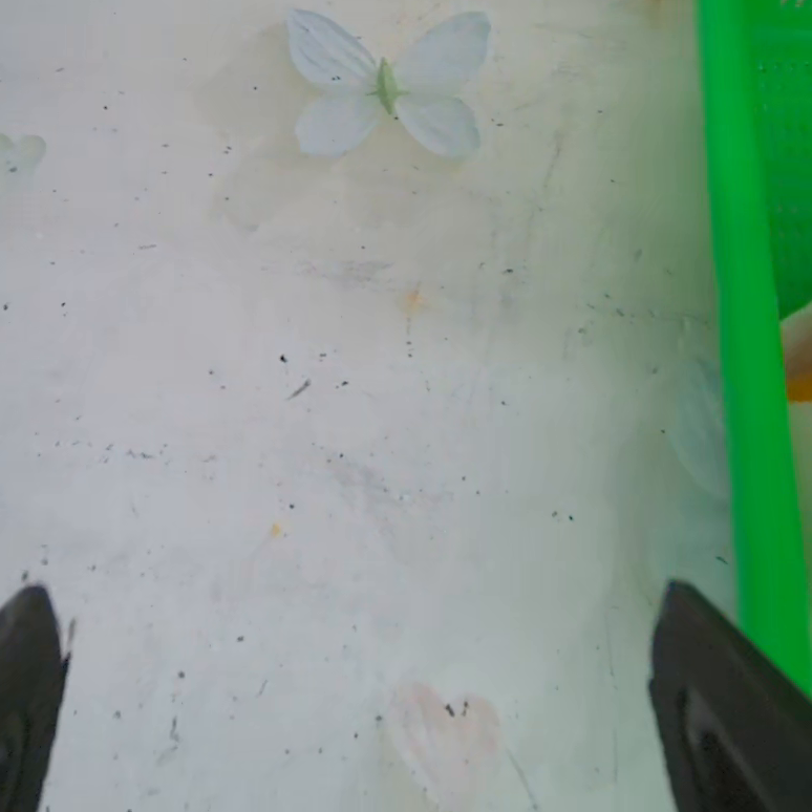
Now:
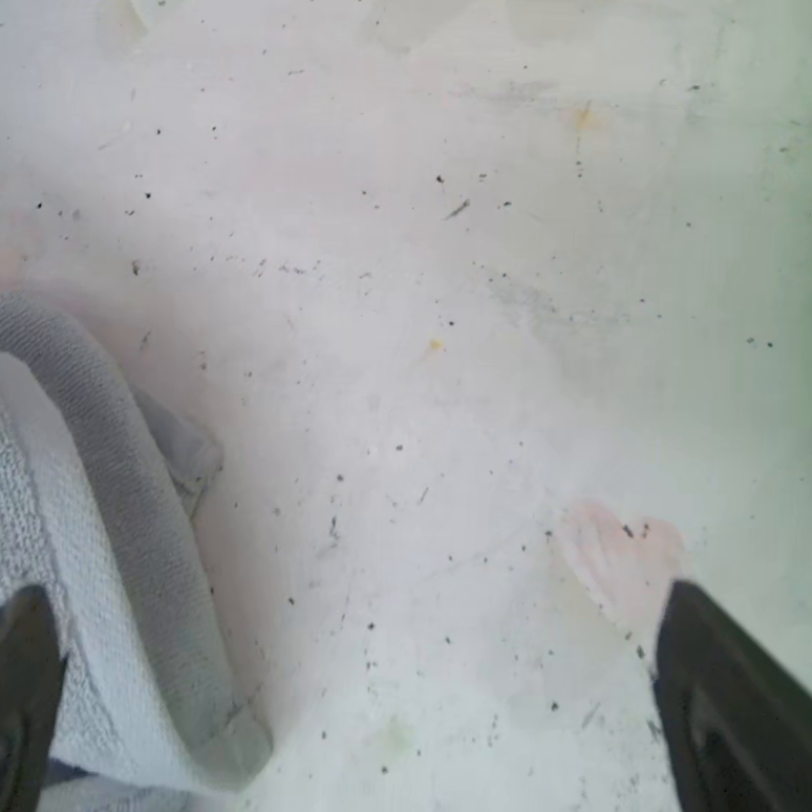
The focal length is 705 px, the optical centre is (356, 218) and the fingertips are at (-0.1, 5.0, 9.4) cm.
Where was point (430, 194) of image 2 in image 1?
[274, 374]
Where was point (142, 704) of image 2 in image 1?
out of view
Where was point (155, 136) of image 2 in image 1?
[2, 312]
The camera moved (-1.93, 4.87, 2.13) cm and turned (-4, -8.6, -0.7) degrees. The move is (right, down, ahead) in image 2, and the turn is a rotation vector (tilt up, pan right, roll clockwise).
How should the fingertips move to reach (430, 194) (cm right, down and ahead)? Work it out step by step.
Match in image 1: (274, 374)
Lens distortion: small, but non-square pixels can throw off triangulation
Depth by eye ~ 27.7 cm
Right of the camera = (x - centre x) * depth / focal length = (430 - 356) * 27.7 / 705 = 2.9 cm
Down from the camera = (y - centre y) * depth / focal length = (194 - 218) * 27.7 / 705 = -0.9 cm
Offset = (right, down, depth) - fingertips = (2.9, -0.9, 27.7) - (-0.1, 5.0, 9.4) = (3.0, -5.9, 18.3) cm
If I closed now, would that point be between the fingertips? no
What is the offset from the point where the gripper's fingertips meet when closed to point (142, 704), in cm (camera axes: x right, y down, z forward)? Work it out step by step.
Match in image 1: out of view, so can't triangulate
Depth by eye ~ 17.5 cm
Right of the camera ~ -5.3 cm
Down from the camera ~ 11.2 cm
Offset = (right, down, depth) - fingertips = (-5.3, 11.2, 17.5) - (-0.1, 5.0, 9.4) = (-5.2, 6.2, 8.1) cm
If I closed now, would that point be between the fingertips? no
